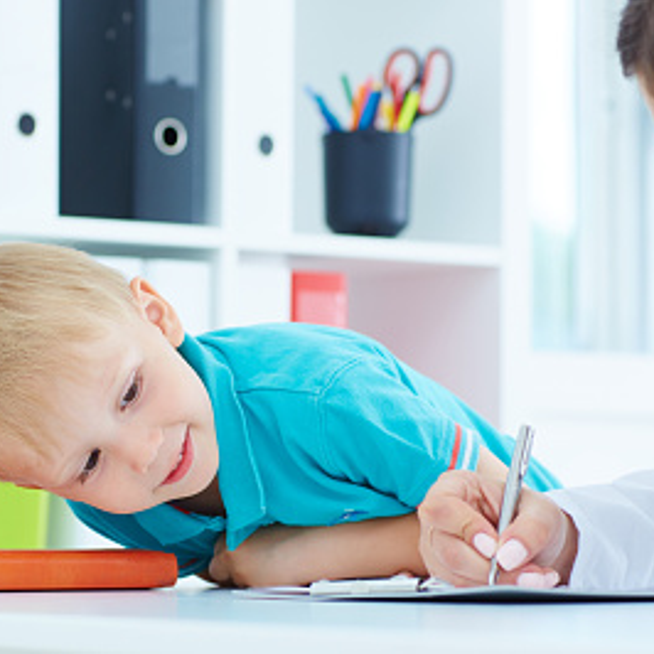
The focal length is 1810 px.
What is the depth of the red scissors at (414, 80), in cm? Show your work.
Edges: (381, 77), (454, 77)
True size across the view ≈ 8.9 cm
Size in pixels = 454 − 381 = 73 px
Distance = focal length × true size / size in pixels = 1810 × 8.9 / 73 = 220.7 cm
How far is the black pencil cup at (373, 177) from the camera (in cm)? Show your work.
Edges: (368, 129), (367, 236)
True size across the view ≈ 12.2 cm
Size in pixels = √((368 − 367)² + (236 − 129)²) = 107 px
Distance = focal length × true size / size in pixels = 1810 × 12.2 / 107 = 206.4 cm
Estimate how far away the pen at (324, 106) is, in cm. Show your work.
Edges: (308, 86), (335, 132)
True size across the view ≈ 6.1 cm
Size in pixels = √((335 − 308)² + (132 − 86)²) = 53 px
Distance = focal length × true size / size in pixels = 1810 × 6.1 / 53 = 208.3 cm
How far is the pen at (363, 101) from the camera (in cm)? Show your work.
Edges: (365, 80), (364, 130)
True size across the view ≈ 5.7 cm
Size in pixels = √((365 − 364)² + (130 − 80)²) = 50 px
Distance = focal length × true size / size in pixels = 1810 × 5.7 / 50 = 206.3 cm
